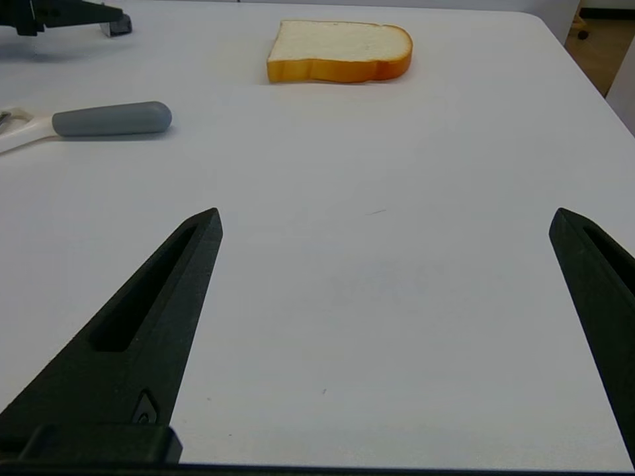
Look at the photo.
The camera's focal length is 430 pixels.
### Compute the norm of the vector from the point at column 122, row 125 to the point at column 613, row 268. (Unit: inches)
13.5 inches

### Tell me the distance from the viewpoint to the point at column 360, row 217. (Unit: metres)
0.274 metres

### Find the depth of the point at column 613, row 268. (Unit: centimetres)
9.7 centimetres

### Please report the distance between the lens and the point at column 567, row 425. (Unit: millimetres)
177 millimetres

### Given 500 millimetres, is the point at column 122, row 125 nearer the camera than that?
yes

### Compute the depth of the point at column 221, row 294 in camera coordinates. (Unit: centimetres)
23.5 centimetres

